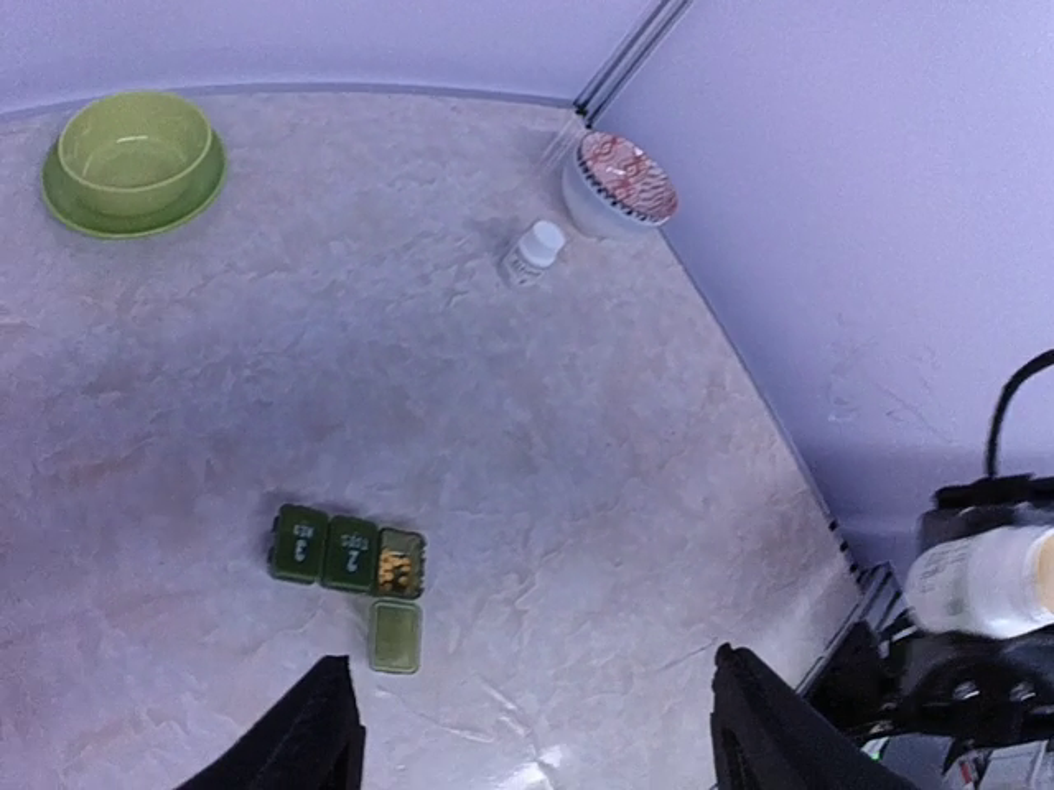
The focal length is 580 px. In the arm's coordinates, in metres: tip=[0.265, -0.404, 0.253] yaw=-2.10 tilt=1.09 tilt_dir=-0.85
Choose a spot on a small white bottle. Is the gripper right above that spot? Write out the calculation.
Small white bottle: at (539, 246)
Going straight down, the gripper lands at: (308, 694)
Error right in the image ≈ 0.121 m
Error up in the image ≈ 0.335 m
Image right, in the arm's axes = (cos(yaw), sin(yaw)) = (cos(-2.10), sin(-2.10)) = (-0.505, -0.863)
Image up, in the arm's axes = (-sin(yaw), cos(yaw)) = (0.863, -0.505)
Move = error right × image right + error up × image up = 0.121 × (-0.505, -0.863) + 0.335 × (0.863, -0.505) = (0.228, -0.274) m
Target = tip + move = (0.265, -0.404) + (0.228, -0.274) = (0.493, -0.678) m
Distance to move = √(0.228² + (-0.274)²) = 0.356 m
Lined up (within 0.02 m)? 0.356 ≥ 0.02, so no
